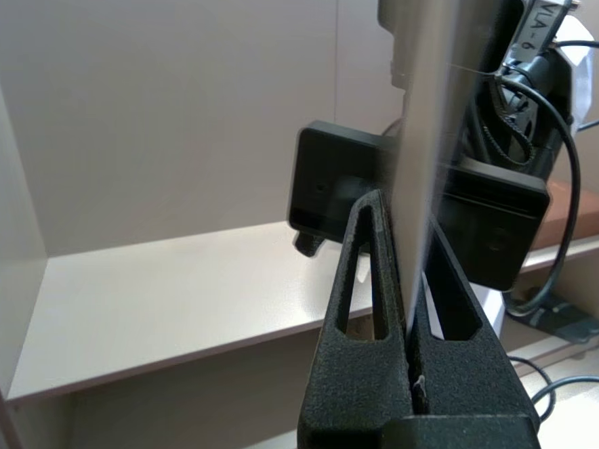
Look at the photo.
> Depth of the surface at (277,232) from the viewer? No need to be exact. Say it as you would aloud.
One hundred eighteen centimetres.
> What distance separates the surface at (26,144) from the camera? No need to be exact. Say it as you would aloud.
Ninety-seven centimetres.
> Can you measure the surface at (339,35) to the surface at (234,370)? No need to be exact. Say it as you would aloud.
Ninety centimetres.
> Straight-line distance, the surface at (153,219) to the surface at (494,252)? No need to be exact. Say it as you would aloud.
One hundred one centimetres.
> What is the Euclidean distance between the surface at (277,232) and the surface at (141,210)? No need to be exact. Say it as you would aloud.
Thirty-three centimetres.
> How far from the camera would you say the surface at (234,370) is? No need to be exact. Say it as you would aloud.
One hundred nineteen centimetres.
